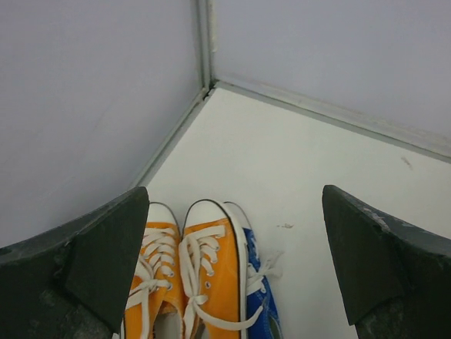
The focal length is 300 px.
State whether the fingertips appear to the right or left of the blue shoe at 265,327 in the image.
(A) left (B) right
A
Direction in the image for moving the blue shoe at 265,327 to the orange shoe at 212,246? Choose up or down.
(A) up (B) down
A
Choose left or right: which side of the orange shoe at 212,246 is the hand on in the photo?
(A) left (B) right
B
